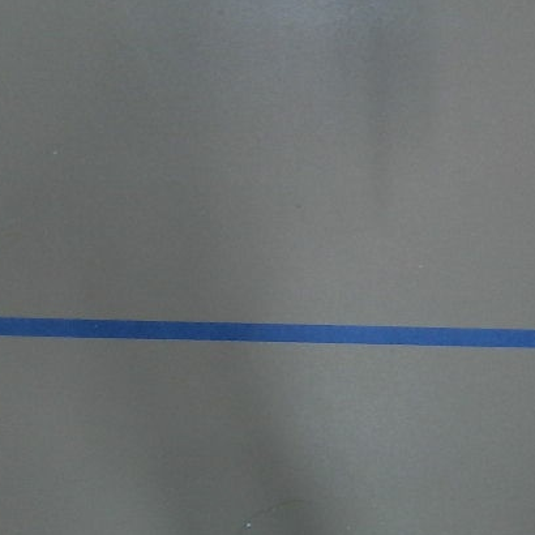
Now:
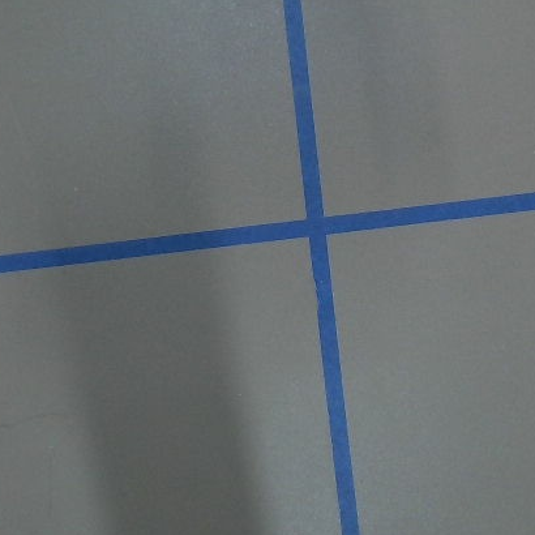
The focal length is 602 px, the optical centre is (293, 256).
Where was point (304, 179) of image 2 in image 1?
out of view
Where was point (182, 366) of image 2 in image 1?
[498, 464]
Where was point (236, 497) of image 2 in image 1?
out of view
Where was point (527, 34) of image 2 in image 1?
out of view
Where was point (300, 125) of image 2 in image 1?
out of view
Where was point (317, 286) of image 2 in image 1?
out of view
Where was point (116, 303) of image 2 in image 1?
[441, 392]
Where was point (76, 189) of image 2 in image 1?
[419, 268]
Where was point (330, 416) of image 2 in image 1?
out of view
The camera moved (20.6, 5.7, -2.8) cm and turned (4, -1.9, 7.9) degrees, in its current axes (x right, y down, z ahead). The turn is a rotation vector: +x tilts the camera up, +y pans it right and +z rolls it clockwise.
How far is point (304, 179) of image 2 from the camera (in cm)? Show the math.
In image 1: out of view, so can't triangulate
Estimated depth ≈ 34.6 cm
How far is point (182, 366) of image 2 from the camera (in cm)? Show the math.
In image 1: (498, 464)
Lens distortion: small
Corrected for the turn = (498, 464) rotated by (-4, 1.9, -7.9) degrees = (557, 482)
Parallax in x = 557 − 182 = 375 px
Pixels from centre = 557 − 293 = 264 px
Depth = (focal length × move right − pixels from centre × move ahead) / parallax = (602 × 20.6 − 264 × (-2.8)) / 375 = (12401.2 − (-739.2)) / 375 = 13140.4 / 375 = 35.0 cm
